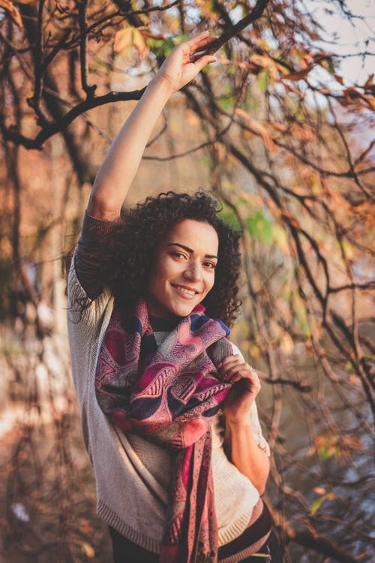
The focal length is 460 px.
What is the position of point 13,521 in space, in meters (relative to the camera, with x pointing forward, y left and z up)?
(2.39, 0.90, -1.24)

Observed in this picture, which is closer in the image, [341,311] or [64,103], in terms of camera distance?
[64,103]

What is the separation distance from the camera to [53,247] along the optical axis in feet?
8.10

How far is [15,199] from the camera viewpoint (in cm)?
216

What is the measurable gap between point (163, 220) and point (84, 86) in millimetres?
367

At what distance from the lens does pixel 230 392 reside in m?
1.15

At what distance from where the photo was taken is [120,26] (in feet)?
5.60

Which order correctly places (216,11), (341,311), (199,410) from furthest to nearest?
1. (341,311)
2. (216,11)
3. (199,410)

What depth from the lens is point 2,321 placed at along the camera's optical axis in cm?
252

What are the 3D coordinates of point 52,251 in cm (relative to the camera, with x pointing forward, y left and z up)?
(248, 73, 16)

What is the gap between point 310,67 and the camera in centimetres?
133

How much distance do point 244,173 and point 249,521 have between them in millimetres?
2357

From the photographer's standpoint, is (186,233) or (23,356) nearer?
(186,233)

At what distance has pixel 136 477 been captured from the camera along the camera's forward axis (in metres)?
1.02

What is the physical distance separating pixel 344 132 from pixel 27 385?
193 centimetres

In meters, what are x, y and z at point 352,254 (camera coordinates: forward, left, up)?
(2.23, -0.80, 0.13)

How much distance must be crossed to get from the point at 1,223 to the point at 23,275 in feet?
1.03

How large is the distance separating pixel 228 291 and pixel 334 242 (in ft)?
3.75

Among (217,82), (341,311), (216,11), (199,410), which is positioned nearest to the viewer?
(199,410)

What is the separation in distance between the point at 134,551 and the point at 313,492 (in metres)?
2.47

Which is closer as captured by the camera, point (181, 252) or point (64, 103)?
point (181, 252)

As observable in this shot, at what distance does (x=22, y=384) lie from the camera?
246 cm

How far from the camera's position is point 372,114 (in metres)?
1.67
